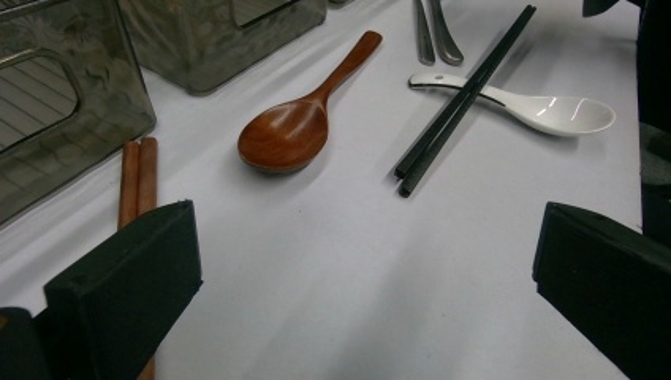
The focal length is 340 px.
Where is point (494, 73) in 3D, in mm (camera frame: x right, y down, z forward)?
(132, -95, 280)

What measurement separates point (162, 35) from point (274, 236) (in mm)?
133

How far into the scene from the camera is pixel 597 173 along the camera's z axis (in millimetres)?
220

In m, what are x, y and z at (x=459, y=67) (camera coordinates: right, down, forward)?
(0.103, -0.100, 0.280)

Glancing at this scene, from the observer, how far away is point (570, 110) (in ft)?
0.774

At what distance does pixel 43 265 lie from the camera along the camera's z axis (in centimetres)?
13.9

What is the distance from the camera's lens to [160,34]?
192 millimetres

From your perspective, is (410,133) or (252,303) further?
(410,133)

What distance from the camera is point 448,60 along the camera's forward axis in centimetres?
27.7

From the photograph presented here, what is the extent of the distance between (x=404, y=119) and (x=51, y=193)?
0.647 ft

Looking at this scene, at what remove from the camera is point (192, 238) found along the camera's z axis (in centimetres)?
8.2

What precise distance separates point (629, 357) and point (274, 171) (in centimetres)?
14.4

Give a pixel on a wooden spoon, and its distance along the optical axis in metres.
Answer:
(293, 132), 0.185 metres

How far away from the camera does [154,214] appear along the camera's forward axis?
7.8 centimetres

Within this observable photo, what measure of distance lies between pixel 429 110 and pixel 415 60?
62mm

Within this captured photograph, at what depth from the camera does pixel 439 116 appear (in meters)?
0.225

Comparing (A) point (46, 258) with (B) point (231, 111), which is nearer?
(A) point (46, 258)
